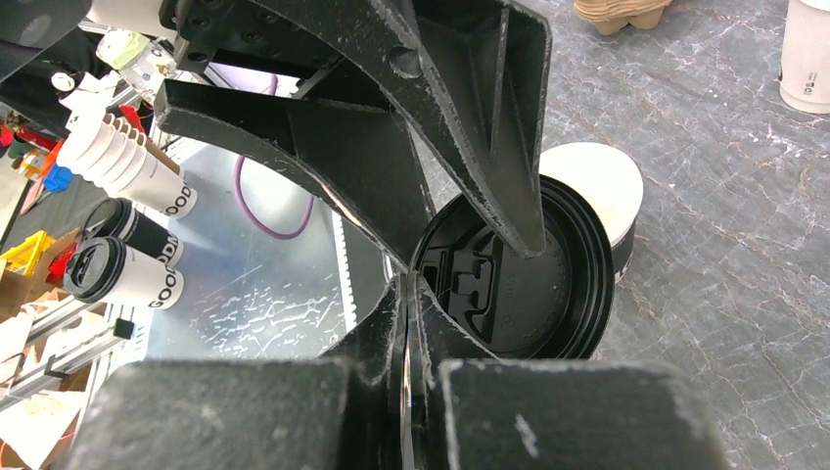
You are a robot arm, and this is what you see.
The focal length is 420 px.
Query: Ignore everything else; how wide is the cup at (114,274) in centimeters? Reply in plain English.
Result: I'd say 7.7cm.
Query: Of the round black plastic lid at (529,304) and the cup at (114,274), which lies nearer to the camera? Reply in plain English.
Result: Going with the round black plastic lid.
